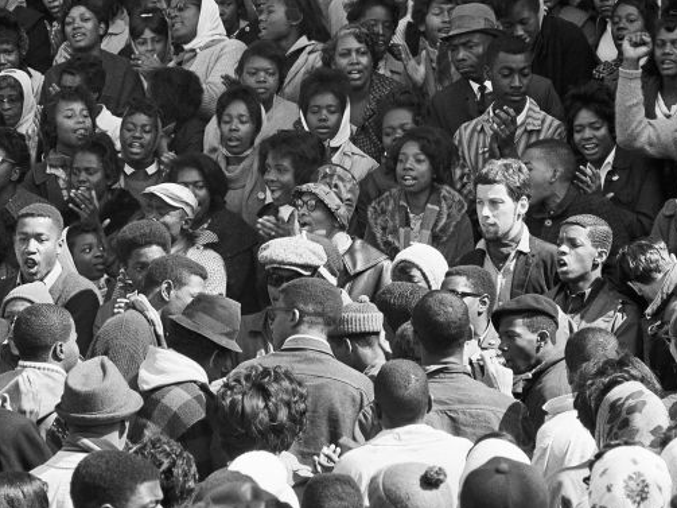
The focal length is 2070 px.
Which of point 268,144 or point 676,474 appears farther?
point 268,144

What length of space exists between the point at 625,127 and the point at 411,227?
1.20 m

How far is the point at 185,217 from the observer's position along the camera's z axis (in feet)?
33.2

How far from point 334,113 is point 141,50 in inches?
75.3

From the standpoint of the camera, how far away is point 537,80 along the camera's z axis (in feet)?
36.3

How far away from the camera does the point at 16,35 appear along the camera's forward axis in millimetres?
12680

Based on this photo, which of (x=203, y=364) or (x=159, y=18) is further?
(x=159, y=18)

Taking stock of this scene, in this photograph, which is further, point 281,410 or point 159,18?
point 159,18

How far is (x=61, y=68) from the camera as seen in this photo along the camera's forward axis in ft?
39.8

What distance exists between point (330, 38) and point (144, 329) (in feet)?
16.3

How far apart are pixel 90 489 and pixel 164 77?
21.2 ft

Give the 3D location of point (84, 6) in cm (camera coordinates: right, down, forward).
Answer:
(-155, -151, 1257)

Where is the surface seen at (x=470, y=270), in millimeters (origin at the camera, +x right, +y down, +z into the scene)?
(550, 67, 8640)

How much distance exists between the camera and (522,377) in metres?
7.70

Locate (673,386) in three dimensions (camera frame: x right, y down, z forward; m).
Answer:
(1.37, 0.54, 8.53)

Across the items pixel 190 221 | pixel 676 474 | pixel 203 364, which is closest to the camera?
pixel 676 474

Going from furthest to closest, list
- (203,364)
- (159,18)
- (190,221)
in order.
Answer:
(159,18) > (190,221) > (203,364)

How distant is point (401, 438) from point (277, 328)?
3.98ft

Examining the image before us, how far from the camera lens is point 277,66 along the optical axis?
11.7m

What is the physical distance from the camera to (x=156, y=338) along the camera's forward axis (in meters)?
7.95

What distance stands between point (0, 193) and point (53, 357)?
4.01m

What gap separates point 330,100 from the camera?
11.1 metres

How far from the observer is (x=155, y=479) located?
18.4 feet
